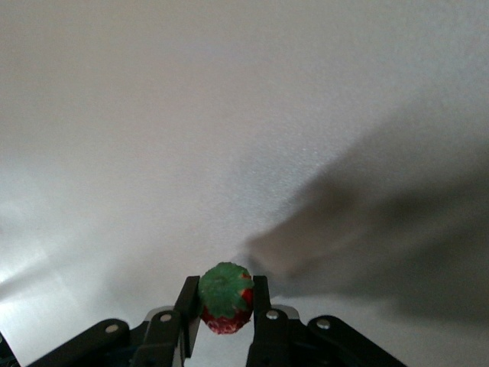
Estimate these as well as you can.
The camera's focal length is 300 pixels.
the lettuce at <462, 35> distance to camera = Can't see any lettuce.
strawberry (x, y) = <224, 295>
